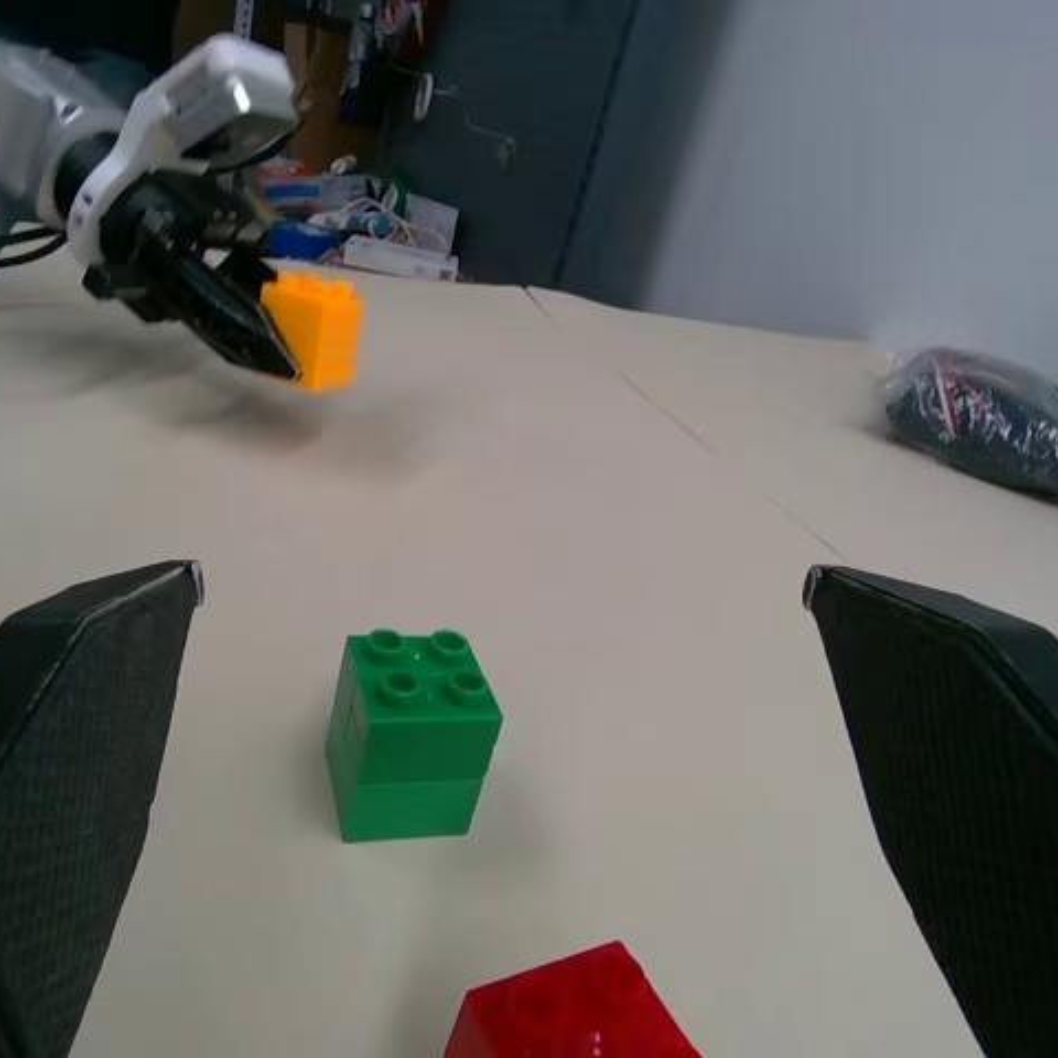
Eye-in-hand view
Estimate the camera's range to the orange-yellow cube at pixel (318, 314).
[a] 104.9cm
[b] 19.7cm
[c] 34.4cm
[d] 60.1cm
c
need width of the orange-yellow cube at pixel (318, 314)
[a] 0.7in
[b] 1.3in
b
